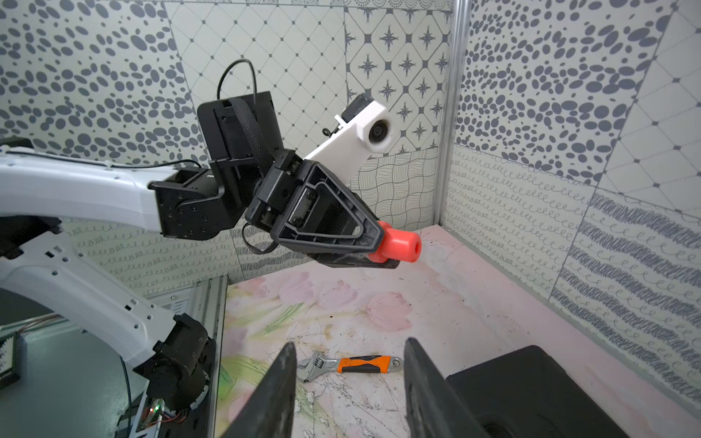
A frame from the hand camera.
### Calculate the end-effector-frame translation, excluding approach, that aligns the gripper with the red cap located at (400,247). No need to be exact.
right by 3 cm, up by 0 cm

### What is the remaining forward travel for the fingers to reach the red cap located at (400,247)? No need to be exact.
7 cm

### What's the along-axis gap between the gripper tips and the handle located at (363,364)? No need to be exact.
23 cm

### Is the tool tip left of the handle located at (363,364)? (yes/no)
yes

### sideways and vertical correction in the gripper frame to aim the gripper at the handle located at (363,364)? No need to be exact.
right by 3 cm, down by 35 cm

